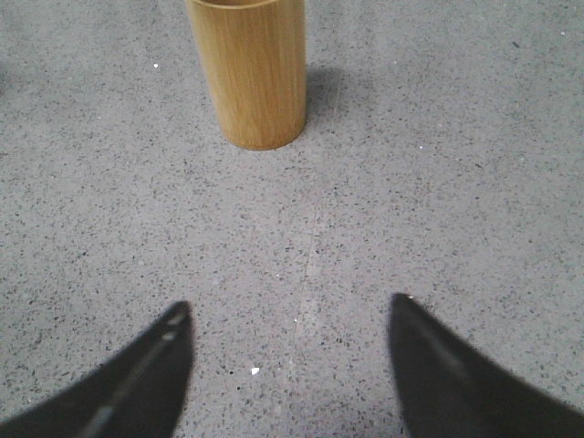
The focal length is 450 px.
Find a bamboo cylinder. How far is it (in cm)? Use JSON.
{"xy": [250, 40], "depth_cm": 29.9}
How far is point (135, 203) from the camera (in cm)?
35.9
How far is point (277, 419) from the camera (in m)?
0.261
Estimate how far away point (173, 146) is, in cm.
39.5
